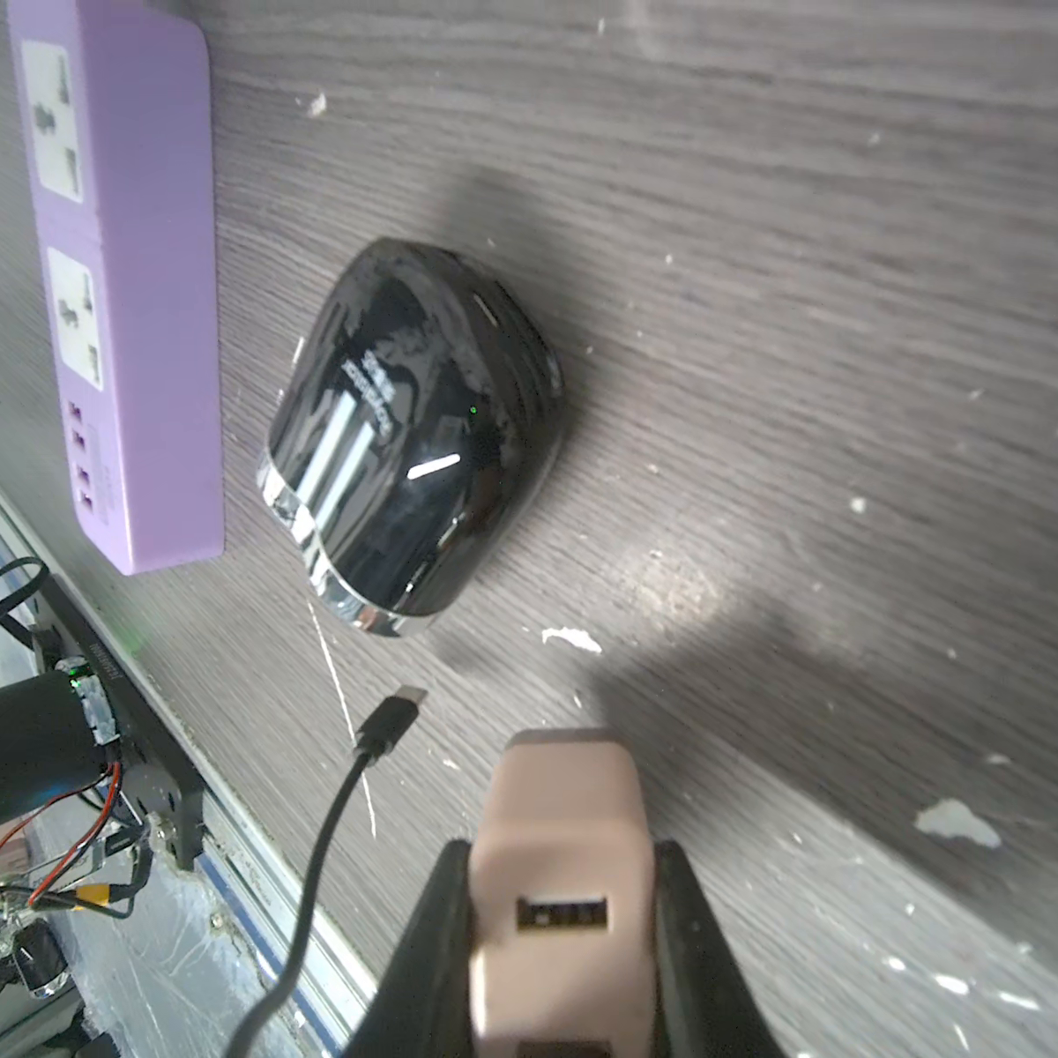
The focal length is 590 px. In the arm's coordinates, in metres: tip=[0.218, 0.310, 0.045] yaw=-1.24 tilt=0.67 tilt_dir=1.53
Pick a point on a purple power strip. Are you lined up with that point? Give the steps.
Purple power strip: at (110, 63)
Spot straight below the gripper: (593, 870)
Error right in the image ≈ -0.152 m
Error up in the image ≈ 0.143 m
Image right, in the arm's axes = (cos(yaw), sin(yaw)) = (cos(-1.24), sin(-1.24)) = (0.325, -0.946)
Image up, in the arm's axes = (-sin(yaw), cos(yaw)) = (0.946, 0.325)
Move = error right · image right + error up · image up = -0.152 · (0.325, -0.946) + 0.143 · (0.946, 0.325) = (0.086, 0.190) m
Goal = tip + move = (0.218, 0.310) + (0.086, 0.190) = (0.304, 0.500) m
Distance to move = √(0.086² + 0.190²) = 0.209 m
Lined up (within 0.02 m)? 0.209 ≥ 0.02, so no
